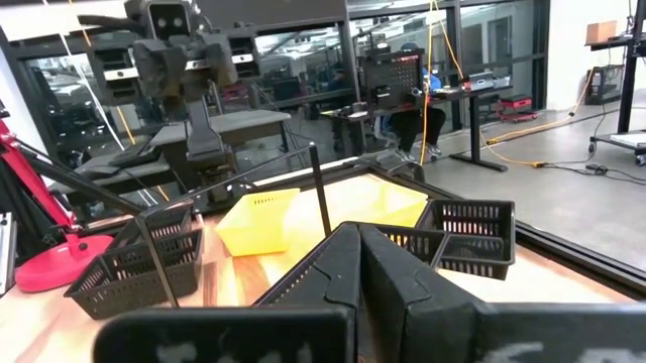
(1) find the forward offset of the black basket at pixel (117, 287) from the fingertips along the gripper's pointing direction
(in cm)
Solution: 24.2 cm
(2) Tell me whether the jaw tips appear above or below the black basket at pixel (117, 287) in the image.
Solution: Above
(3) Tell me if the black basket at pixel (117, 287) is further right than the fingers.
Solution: Nope
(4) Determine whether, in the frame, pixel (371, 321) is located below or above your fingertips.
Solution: Below
